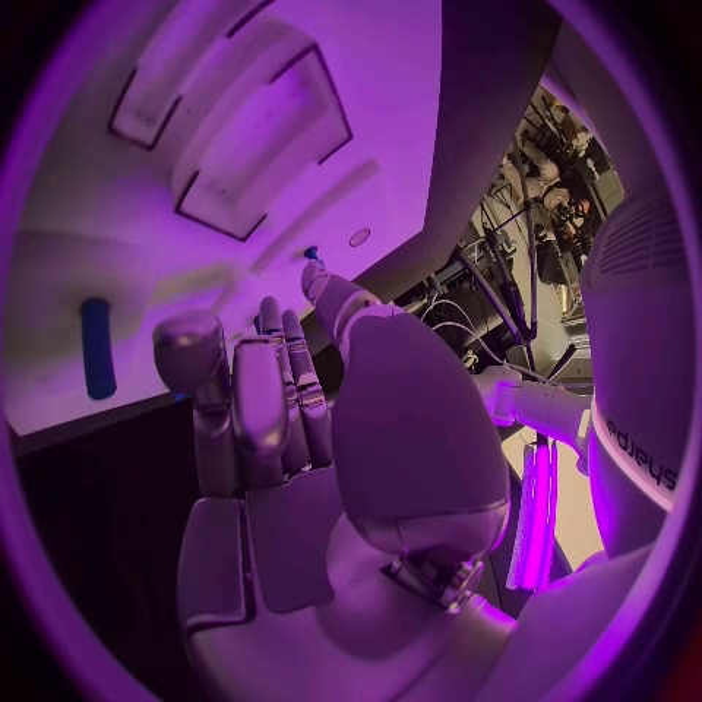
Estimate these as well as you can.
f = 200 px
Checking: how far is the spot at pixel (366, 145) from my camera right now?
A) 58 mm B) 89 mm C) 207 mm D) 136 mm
B) 89 mm
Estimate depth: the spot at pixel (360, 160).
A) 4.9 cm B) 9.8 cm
B) 9.8 cm
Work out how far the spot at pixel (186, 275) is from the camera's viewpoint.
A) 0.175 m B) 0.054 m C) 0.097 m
C) 0.097 m
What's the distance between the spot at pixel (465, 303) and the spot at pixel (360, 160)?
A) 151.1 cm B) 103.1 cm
A) 151.1 cm
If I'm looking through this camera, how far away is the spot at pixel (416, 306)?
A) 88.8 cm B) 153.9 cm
B) 153.9 cm
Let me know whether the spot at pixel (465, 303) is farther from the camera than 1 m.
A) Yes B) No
A) Yes
